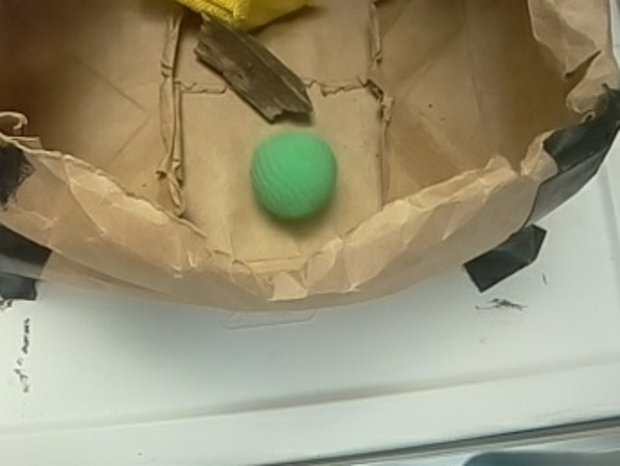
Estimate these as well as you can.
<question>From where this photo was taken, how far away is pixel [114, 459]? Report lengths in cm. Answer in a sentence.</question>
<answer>The z-distance from the camera to pixel [114, 459] is 26.2 centimetres.</answer>
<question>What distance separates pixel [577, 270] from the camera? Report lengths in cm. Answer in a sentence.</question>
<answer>Judging by eye, pixel [577, 270] is 31.6 centimetres from the camera.</answer>
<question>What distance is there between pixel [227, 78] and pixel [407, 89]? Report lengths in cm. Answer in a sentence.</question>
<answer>The straight-line distance between pixel [227, 78] and pixel [407, 89] is 9.1 centimetres.</answer>
